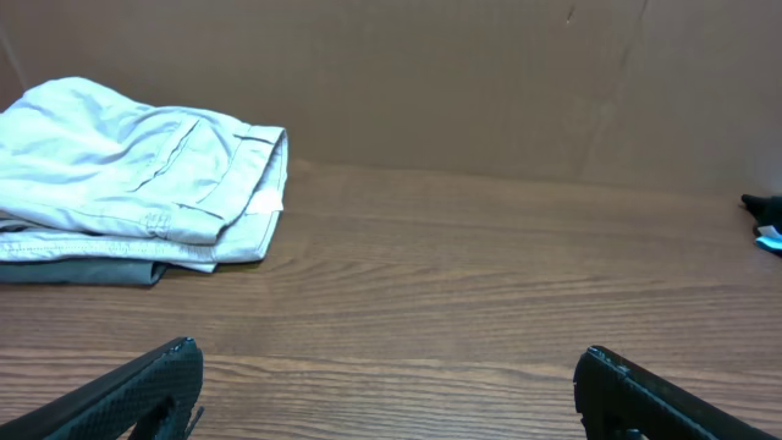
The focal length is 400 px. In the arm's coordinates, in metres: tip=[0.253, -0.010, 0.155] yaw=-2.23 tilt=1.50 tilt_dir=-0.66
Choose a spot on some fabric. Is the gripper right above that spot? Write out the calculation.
Fabric: pixel (139, 181)
Spot straight below the gripper: below the picture
Gap right in the picture ≈ -0.237 m
Gap up in the picture ≈ 0.286 m
Picture right, in the arm's axes = (cos(yaw), sin(yaw)) = (cos(-2.23), sin(-2.23)) = (-0.612, -0.790)
Picture up, in the arm's axes = (-sin(yaw), cos(yaw)) = (0.790, -0.612)
Move = gap right × picture right + gap up × picture up = -0.237 × (-0.612, -0.790) + 0.286 × (0.790, -0.612) = (0.371, 0.012) m
New position = tip + move = (0.253, -0.010) + (0.371, 0.012) = (0.624, 0.002) m
Distance to move = √(0.371² + 0.012²) = 0.371 m
Lined up (within 0.02 m)? 0.371 ≥ 0.02, so no
